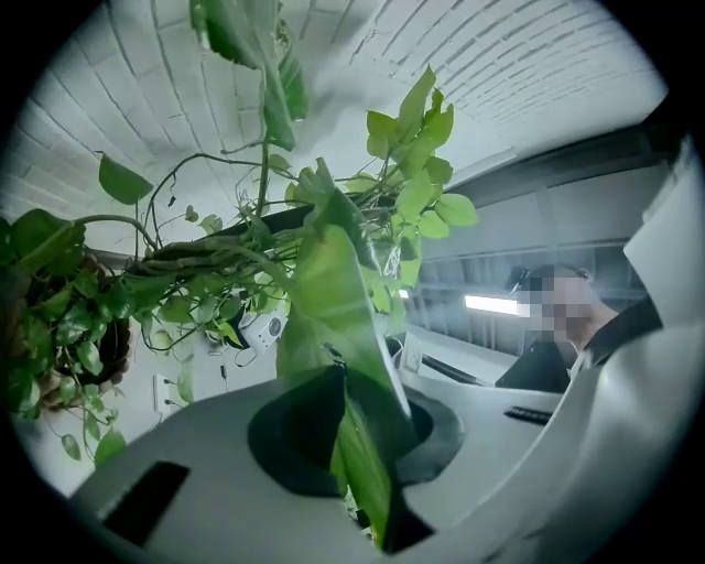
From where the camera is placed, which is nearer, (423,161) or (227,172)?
(423,161)

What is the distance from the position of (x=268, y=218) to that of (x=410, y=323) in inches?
171.83

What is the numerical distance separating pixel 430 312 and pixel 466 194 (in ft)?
7.95

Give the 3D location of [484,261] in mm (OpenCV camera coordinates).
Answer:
(1916, -277, 2004)

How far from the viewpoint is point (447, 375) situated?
7.548 ft

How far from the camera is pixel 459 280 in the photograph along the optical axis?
248.7 cm

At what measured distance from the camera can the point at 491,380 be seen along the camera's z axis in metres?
1.79

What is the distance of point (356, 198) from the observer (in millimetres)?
436

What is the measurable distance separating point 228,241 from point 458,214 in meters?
0.68

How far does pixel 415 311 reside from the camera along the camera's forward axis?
3775mm

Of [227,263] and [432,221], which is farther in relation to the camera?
[432,221]

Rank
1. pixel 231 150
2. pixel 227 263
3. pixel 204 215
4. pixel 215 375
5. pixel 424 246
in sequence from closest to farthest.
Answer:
pixel 227 263 < pixel 231 150 < pixel 204 215 < pixel 215 375 < pixel 424 246

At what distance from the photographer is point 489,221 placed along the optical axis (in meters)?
1.54

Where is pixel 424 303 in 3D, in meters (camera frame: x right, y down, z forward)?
(1.626, 0.495, 3.444)

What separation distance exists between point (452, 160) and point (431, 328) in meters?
3.42

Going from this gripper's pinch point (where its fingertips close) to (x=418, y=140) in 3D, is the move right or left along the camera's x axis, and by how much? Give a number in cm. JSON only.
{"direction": "right", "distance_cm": 12.6}

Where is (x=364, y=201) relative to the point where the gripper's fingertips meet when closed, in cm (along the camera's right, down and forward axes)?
(3.0, -27.1, 31.6)

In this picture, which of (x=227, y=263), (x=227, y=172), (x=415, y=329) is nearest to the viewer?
(x=227, y=263)

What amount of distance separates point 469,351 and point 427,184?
3307 mm

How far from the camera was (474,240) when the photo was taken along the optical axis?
5.865 feet

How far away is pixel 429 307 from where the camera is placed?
3363 mm

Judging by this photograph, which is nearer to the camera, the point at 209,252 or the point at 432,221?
the point at 209,252

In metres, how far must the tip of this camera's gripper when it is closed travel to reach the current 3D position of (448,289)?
3.12

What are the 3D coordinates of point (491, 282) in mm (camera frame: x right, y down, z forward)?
(2048, 24, 1987)

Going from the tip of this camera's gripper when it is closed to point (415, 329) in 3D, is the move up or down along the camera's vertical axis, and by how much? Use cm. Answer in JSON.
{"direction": "down", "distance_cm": 114.2}

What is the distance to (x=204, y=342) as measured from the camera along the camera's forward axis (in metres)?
1.37

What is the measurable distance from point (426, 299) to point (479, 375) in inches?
69.43
